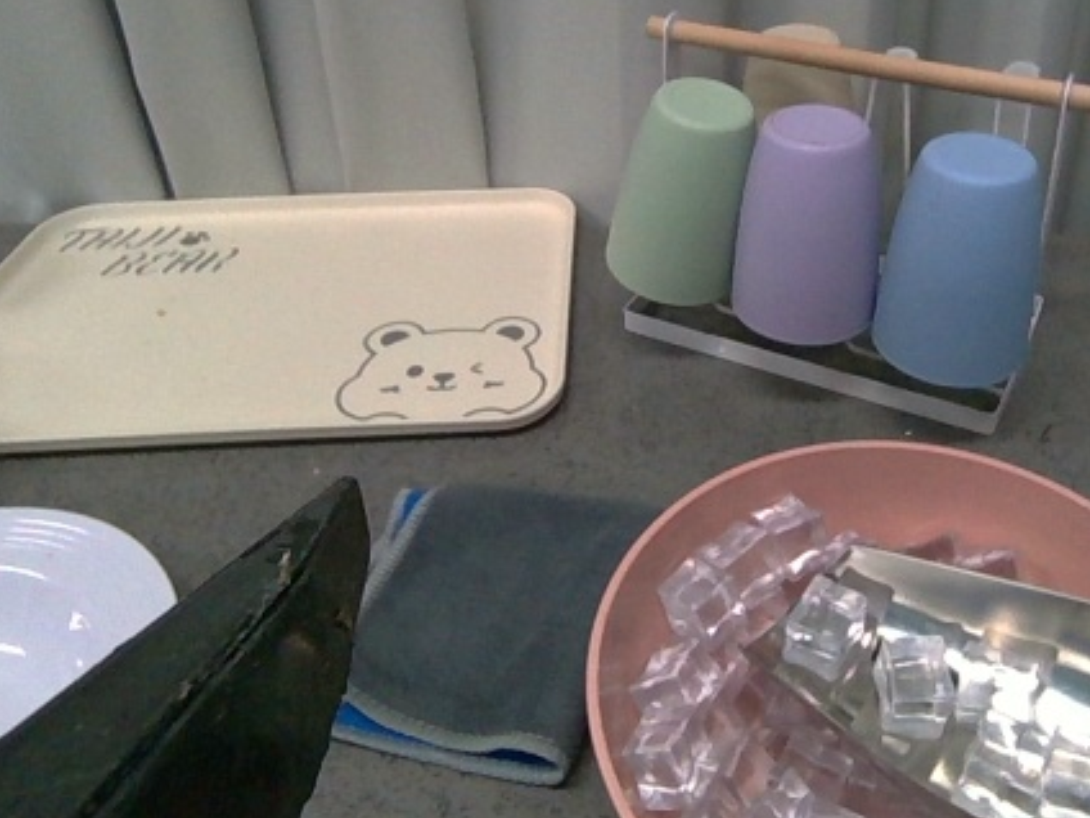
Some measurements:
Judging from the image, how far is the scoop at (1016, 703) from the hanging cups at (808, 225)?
24.7 cm
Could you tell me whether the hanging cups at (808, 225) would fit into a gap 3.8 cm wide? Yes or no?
no
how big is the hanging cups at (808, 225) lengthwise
12.3 cm
